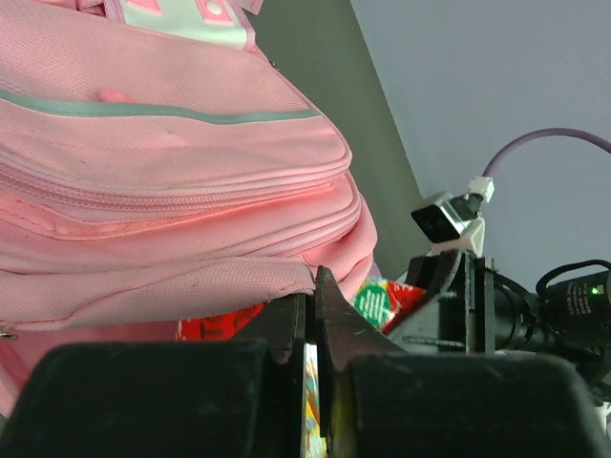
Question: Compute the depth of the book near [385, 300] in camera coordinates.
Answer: 28.6 cm

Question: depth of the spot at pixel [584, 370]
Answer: 32.6 cm

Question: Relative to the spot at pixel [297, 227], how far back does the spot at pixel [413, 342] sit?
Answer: 11.7 cm

